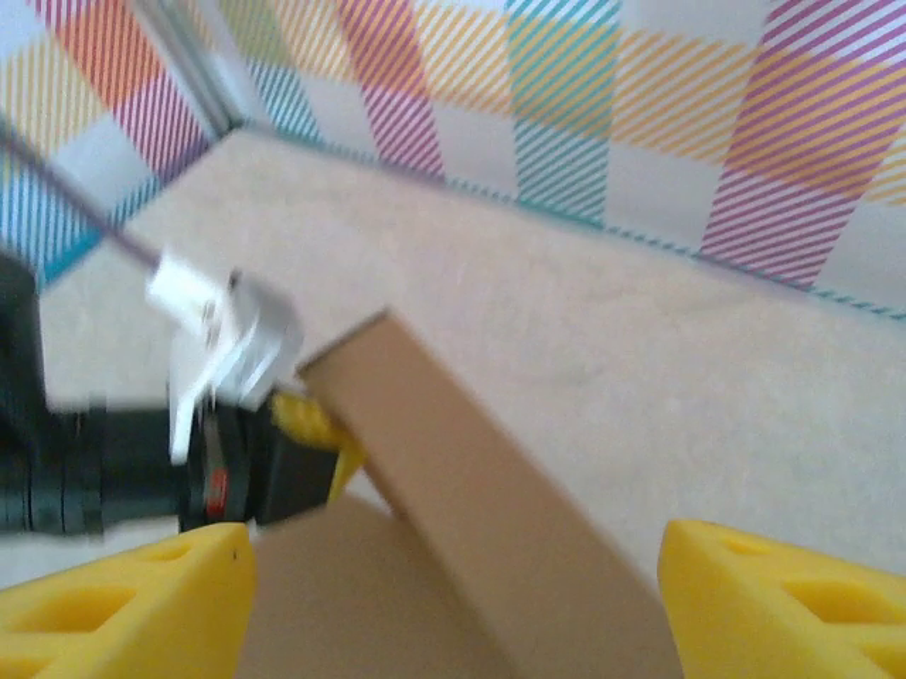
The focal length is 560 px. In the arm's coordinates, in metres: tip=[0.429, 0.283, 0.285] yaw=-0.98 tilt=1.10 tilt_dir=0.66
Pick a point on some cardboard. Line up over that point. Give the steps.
Cardboard: at (489, 579)
Spot straight below the gripper: (498, 644)
Gap right in the image ≈ -0.002 m
Gap up in the image ≈ 0.020 m
Image right, in the arm's axes = (cos(yaw), sin(yaw)) = (cos(-0.98), sin(-0.98)) = (0.557, -0.830)
Image up, in the arm's axes = (-sin(yaw), cos(yaw)) = (0.830, 0.557)
Move = gap right × image right + gap up × image up = -0.002 × (0.557, -0.830) + 0.020 × (0.830, 0.557) = (0.015, 0.013) m
Goal = tip + move = (0.429, 0.283) + (0.015, 0.013) = (0.444, 0.296) m
Distance to move = √(0.015² + 0.013²) = 0.01985 m
Lined up already (within 0.02 m)? 0.01985 < 0.02, so yes
